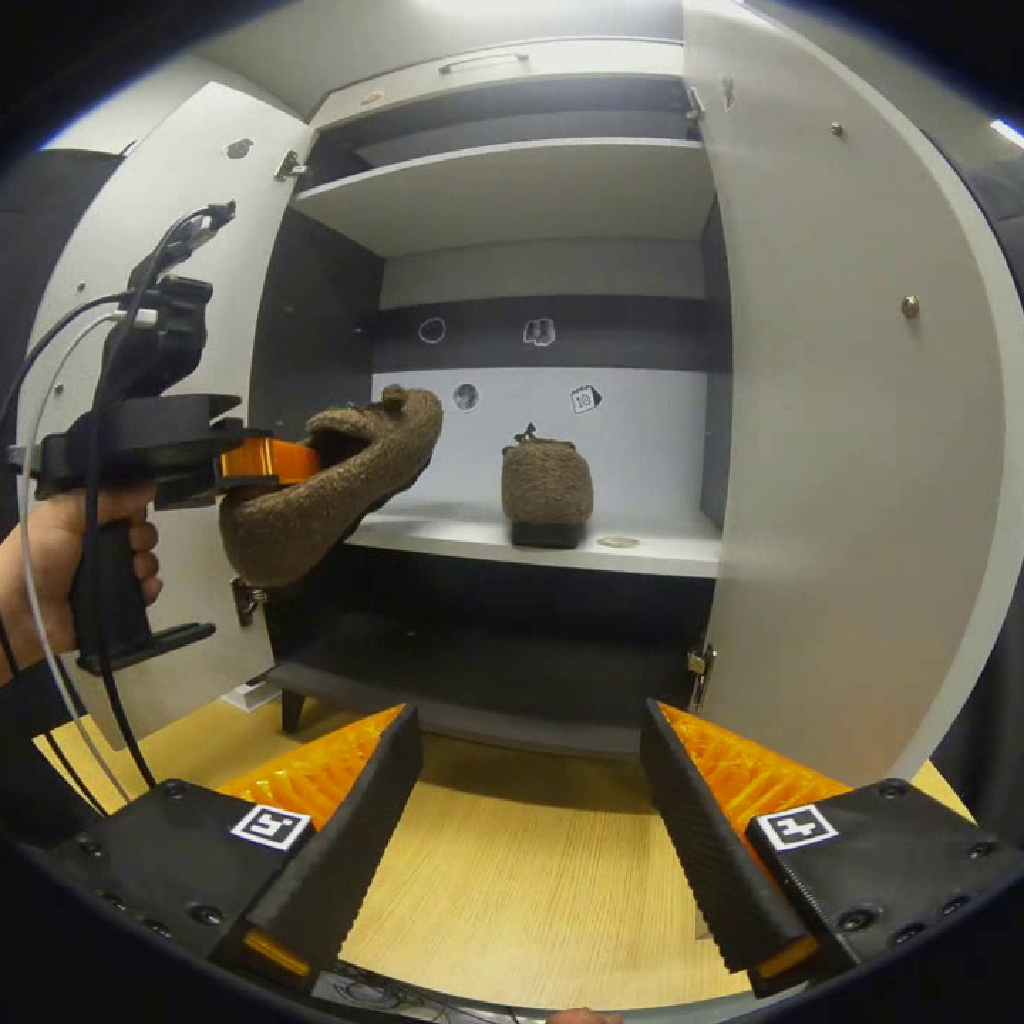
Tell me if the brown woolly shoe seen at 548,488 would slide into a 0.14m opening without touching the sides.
Yes
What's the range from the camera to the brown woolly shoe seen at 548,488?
That's 32.8cm.
